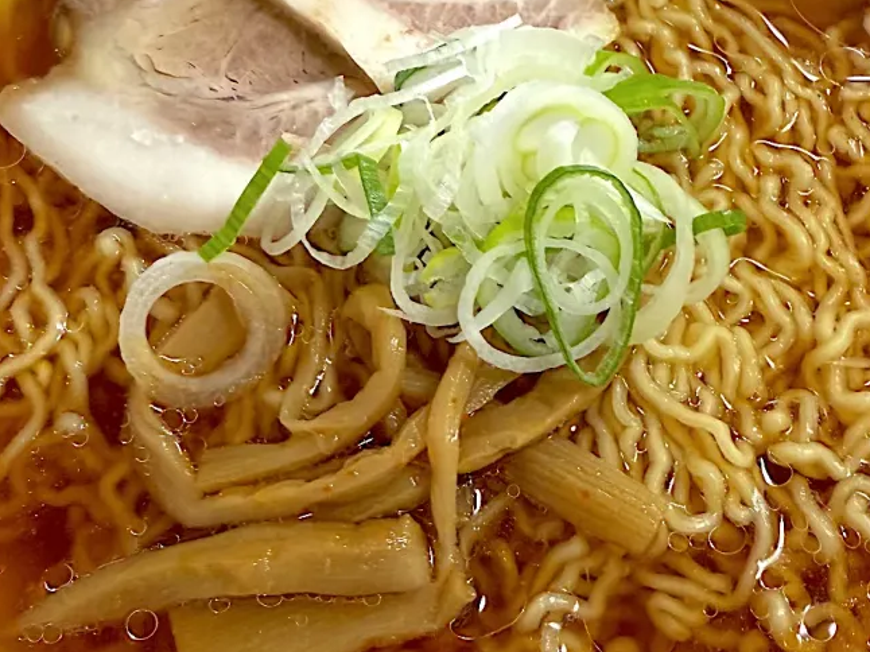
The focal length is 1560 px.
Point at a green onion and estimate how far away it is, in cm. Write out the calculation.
Position in the image: (543, 272)
Edges: (567, 166), (605, 384)
Apparent size = sqrt((605 - 567)^2 + (384 - 166)^2) = 221 px
Physical size: about 3.2 cm
Depth = focal length * physical size / apparent size = 1560 * 3.2 / 221 = 22.6 cm
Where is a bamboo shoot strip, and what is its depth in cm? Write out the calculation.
Position in the image: (244, 569)
Edges: (19, 617), (424, 543)
Apparent size = sqrt((424 - 19)^2 + (617 - 543)^2) = 412 px
Physical size: about 5.9 cm
Depth = focal length * physical size / apparent size = 1560 * 5.9 / 412 = 22.3 cm
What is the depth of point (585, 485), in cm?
23.5
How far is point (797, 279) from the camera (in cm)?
25.8
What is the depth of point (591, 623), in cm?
24.0
